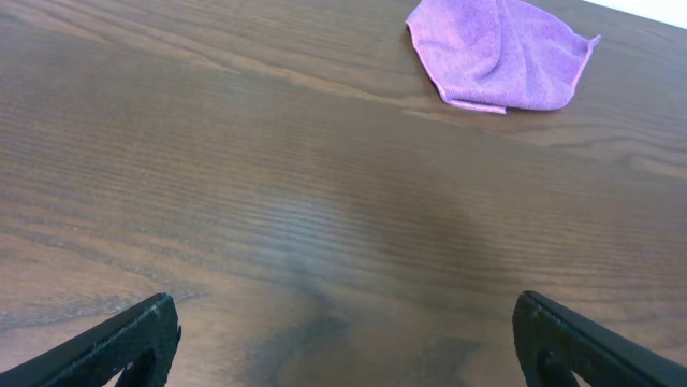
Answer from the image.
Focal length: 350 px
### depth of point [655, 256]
~0.266 m

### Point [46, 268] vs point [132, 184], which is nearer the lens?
Point [46, 268]

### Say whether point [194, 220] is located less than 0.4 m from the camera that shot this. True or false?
True

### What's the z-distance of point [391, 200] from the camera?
~0.246 m

